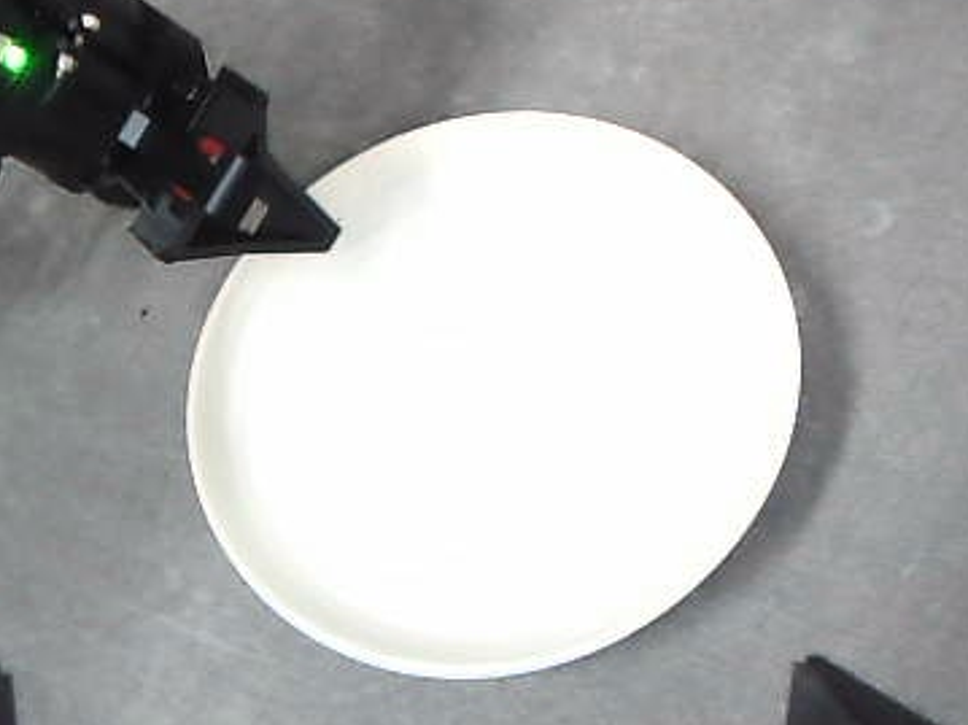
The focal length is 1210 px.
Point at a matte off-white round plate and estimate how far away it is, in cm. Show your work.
Location: (492, 427)
Edges: (279, 613), (713, 178)
Span in pixels = sqrt((713 - 279)^2 + (613 - 178)^2) = 614 px
Actual span ≈ 20.9 cm
Depth = focal length * actual span / span in pixels = 1210 * 20.9 / 614 = 41.2 cm
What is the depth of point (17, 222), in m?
0.515
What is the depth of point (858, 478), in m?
0.394
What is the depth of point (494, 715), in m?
0.387
